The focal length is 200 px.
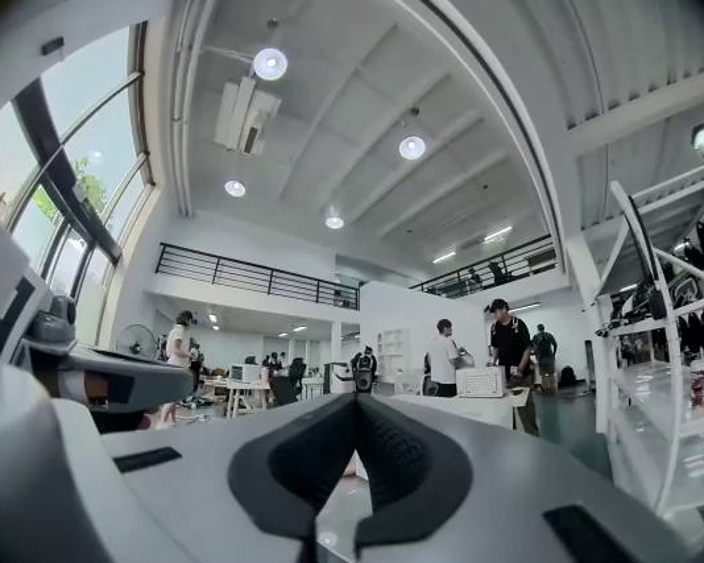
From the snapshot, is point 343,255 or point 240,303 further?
point 343,255

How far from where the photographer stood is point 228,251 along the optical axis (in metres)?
5.20

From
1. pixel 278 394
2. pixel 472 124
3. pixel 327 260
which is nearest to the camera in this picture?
pixel 278 394

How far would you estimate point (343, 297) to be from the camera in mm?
6606

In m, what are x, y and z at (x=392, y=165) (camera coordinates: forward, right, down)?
(5.053, 1.082, -3.220)

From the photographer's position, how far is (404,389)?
13.016 ft

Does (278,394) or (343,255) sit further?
(343,255)

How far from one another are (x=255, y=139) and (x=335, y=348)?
554.2 cm

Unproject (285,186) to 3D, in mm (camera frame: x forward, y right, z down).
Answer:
(5612, -2009, -2873)

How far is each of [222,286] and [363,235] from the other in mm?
5037

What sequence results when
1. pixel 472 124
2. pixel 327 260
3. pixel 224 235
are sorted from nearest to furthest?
1. pixel 472 124
2. pixel 224 235
3. pixel 327 260

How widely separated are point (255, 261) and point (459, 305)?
214.07 inches

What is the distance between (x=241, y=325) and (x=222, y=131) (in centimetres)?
533.4

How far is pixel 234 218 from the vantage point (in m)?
5.48

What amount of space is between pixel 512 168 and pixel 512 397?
5778 millimetres

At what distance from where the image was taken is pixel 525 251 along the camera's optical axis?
416.9 cm

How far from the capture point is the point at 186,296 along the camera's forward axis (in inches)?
164.61

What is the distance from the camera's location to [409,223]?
6659mm

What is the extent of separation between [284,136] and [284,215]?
8.156 ft

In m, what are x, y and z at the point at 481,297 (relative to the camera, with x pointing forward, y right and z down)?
(4.499, 3.308, 0.371)

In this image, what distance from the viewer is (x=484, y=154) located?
162.69 inches

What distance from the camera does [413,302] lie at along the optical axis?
466.7 cm

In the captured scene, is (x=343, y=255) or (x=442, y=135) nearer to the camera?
(x=442, y=135)
